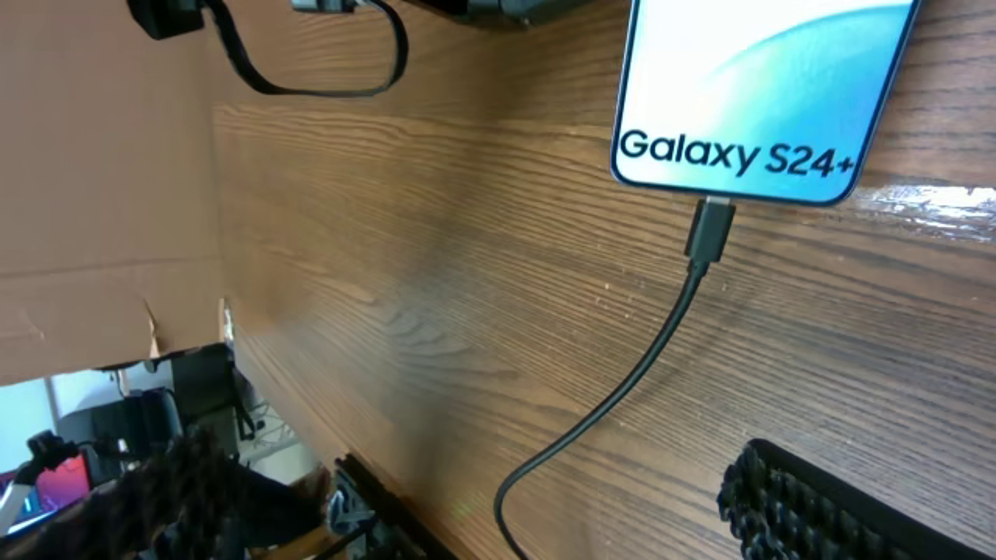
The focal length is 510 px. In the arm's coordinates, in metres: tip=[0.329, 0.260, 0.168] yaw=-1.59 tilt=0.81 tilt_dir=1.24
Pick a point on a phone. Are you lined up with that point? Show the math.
Phone: pixel (758, 77)
Where the gripper would land if lowered straight down: (784, 300)
Gap right in the image ≈ 0.004 m
Gap up in the image ≈ 0.082 m
Image right, in the arm's axes = (cos(yaw), sin(yaw)) = (cos(-1.59), sin(-1.59)) = (-0.019, -1.000)
Image up, in the arm's axes = (-sin(yaw), cos(yaw)) = (1.000, -0.019)
Move = gap right × image right + gap up × image up = 0.004 × (-0.019, -1.000) + 0.082 × (1.000, -0.019) = (0.082, -0.006) m
Goal = tip + move = (0.329, 0.260) + (0.082, -0.006) = (0.411, 0.254) m
Length of the move = √(0.082² + (-0.006)²) = 0.082 m
Lined up (within 0.02 m)? 0.082 ≥ 0.02, so no
